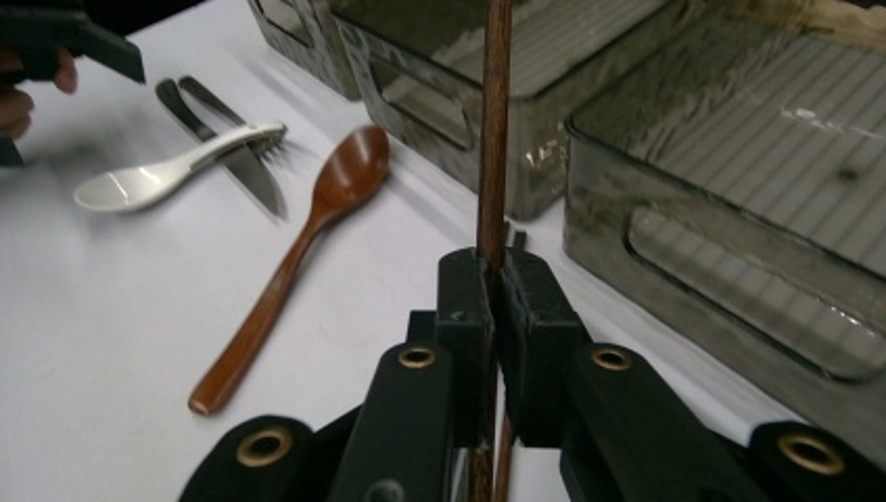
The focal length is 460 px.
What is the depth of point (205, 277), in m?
0.252
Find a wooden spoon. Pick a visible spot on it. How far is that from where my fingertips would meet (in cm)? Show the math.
Where the fingertips would meet: at (478, 277), depth ≈ 11.2 cm
Wooden spoon: at (356, 168), depth ≈ 26.2 cm
Forward = object depth − fingertip depth = 26.2 − 11.2 = 15.0 cm
Right of the fingertips ≈ -5.9 cm
Down from the fingertips ≈ -5.4 cm
Total distance = √(forward² + right² + down²) = √(15.0² + (-5.9)² + (-5.4)²) = 17.0 cm
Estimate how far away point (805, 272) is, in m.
0.126
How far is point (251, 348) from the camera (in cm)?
21.1
